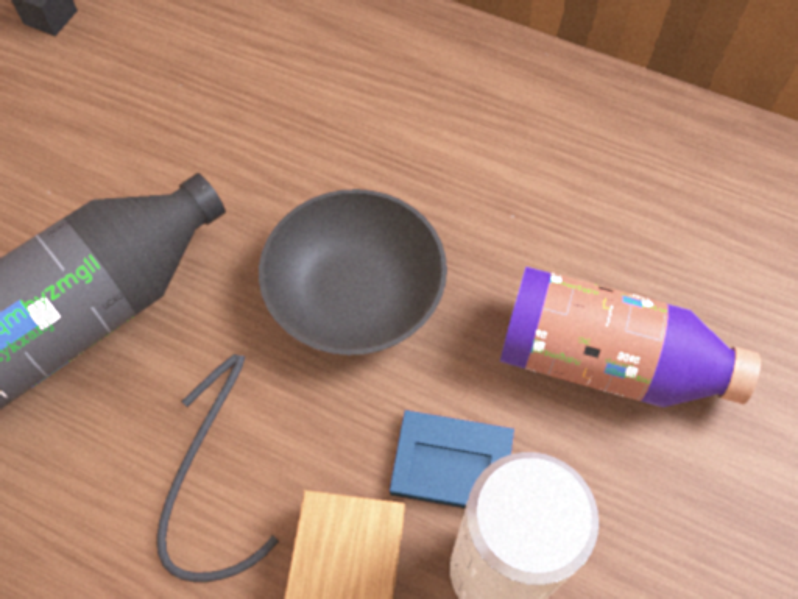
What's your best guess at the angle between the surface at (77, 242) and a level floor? 2°
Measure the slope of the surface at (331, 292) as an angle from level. 0°
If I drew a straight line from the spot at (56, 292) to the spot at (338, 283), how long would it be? 16 centimetres
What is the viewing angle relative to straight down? 27°
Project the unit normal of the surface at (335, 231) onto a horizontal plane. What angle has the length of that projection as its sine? 39°
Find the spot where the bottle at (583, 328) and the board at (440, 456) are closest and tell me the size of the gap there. 3 centimetres
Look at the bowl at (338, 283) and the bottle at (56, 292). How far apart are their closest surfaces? 3 centimetres
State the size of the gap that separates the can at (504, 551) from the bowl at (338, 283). 11 centimetres
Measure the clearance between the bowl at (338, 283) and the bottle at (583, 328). 4 centimetres
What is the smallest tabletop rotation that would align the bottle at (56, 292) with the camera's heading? 49°
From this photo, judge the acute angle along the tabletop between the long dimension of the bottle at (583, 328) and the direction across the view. 17°
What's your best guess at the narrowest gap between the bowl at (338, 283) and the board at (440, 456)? 4 centimetres
